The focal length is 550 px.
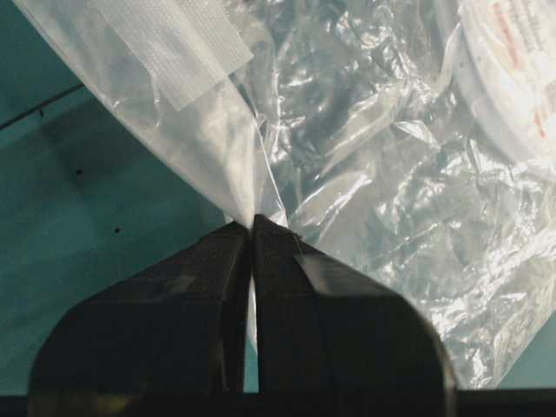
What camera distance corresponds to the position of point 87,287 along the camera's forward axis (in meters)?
0.132

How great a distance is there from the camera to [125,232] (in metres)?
0.137

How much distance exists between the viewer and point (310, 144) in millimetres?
178

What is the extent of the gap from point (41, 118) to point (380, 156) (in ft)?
0.359

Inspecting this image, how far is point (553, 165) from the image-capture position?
0.731 ft

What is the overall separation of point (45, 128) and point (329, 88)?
0.090 meters

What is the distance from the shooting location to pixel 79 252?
0.131 m

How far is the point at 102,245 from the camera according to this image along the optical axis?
0.134 metres

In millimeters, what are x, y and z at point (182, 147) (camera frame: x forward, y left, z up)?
(161, 25, 17)

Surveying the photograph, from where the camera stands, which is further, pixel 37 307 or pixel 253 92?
pixel 253 92

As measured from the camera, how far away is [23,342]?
126 millimetres

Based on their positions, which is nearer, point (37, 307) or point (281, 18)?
point (37, 307)

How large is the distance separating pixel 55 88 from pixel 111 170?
24 millimetres

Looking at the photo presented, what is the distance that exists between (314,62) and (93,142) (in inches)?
3.09

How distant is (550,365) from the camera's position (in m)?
0.241

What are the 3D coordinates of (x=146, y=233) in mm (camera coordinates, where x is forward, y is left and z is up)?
(140, 31, -7)

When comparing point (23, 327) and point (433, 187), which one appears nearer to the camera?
point (23, 327)

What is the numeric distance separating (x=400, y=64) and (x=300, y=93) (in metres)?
0.039

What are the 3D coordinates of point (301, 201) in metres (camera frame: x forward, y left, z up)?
(0.177, -0.011, 0.001)

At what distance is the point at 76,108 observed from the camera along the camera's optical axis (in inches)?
5.41
